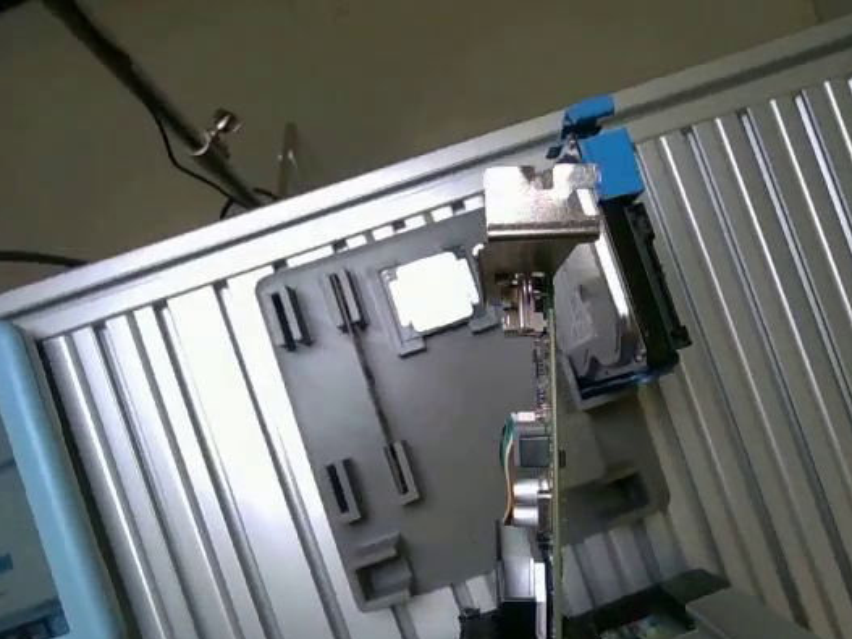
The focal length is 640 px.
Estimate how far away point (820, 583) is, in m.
0.41
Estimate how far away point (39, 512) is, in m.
0.35
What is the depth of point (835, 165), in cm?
42.6
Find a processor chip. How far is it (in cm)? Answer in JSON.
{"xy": [435, 291], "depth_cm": 38.7}
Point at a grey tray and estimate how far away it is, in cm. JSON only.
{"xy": [398, 469], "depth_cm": 37.5}
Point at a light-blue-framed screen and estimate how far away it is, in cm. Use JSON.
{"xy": [10, 534], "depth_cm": 35.5}
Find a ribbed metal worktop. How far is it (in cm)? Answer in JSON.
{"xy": [802, 243], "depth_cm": 42.2}
